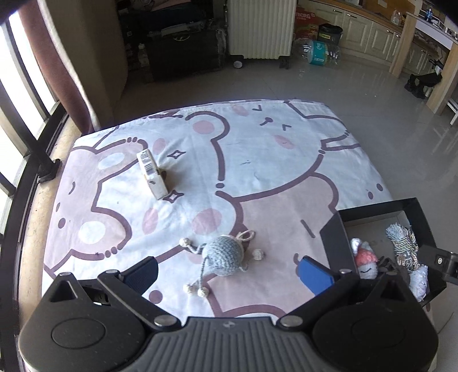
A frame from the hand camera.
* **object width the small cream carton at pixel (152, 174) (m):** 0.028
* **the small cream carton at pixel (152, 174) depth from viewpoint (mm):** 310
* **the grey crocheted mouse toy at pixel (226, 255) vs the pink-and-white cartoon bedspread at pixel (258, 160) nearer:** grey crocheted mouse toy
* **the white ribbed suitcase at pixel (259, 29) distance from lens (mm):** 782
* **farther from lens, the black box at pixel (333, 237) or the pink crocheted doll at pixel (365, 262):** black box
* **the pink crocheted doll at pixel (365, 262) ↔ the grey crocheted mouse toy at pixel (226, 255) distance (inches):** 7.3
